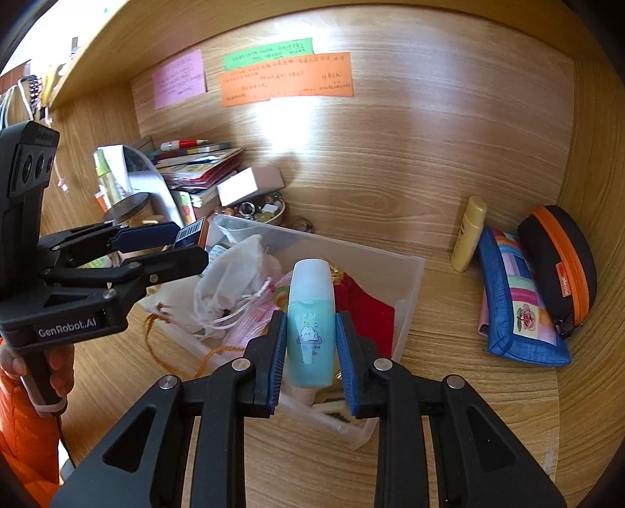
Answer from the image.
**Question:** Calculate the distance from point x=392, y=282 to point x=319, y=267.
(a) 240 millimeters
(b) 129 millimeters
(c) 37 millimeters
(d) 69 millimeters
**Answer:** b

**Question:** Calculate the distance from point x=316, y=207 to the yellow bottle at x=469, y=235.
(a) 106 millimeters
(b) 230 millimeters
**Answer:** b

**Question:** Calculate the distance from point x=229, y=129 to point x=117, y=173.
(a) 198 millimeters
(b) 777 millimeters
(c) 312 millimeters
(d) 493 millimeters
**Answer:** a

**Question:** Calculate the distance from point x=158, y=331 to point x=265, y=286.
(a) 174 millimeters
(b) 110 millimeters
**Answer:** a

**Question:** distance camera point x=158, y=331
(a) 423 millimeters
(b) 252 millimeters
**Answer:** b

